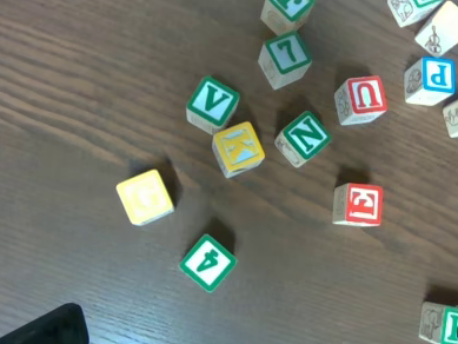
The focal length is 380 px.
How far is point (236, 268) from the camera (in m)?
0.299
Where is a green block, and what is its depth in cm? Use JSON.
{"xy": [208, 263], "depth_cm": 26.7}
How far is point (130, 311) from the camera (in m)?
0.281
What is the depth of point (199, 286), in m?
0.292
